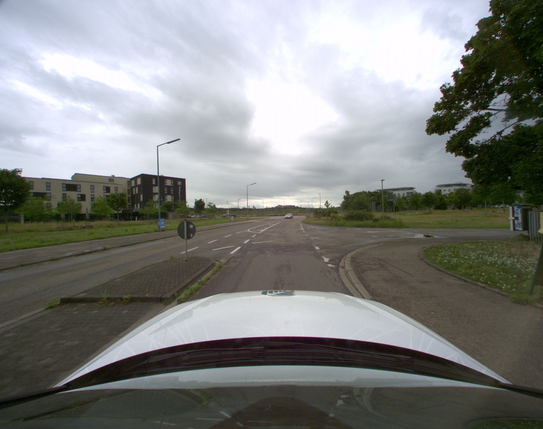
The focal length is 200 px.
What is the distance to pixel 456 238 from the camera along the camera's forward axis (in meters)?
10.5

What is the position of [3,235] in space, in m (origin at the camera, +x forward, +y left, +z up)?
(19.39, 25.92, -2.08)

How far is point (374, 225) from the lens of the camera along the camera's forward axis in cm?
2245

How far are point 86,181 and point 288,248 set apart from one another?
85.8 m

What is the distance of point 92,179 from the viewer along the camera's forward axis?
230ft

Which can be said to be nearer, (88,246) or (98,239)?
(88,246)

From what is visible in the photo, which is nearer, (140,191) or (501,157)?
(501,157)

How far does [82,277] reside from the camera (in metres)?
5.35

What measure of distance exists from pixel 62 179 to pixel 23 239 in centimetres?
6849

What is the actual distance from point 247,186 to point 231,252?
4183cm

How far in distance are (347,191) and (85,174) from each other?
3314 inches

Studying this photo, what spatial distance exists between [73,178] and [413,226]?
317ft

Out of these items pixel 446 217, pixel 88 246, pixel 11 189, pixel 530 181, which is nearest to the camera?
pixel 530 181

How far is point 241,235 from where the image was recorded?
52.0 feet

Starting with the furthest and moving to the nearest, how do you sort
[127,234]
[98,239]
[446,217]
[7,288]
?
1. [446,217]
2. [127,234]
3. [98,239]
4. [7,288]

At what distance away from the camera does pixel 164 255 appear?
27.4 feet

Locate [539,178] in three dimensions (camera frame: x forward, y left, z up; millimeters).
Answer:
(6811, -8875, 1135)

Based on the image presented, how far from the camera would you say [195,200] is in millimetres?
54815

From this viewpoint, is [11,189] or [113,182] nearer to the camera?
[11,189]

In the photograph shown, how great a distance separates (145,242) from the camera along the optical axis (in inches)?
495

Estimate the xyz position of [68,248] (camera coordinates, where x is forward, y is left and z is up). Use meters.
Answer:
(10.06, 10.25, -1.75)

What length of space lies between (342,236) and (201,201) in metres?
48.5

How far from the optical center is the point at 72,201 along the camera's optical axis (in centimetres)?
6410
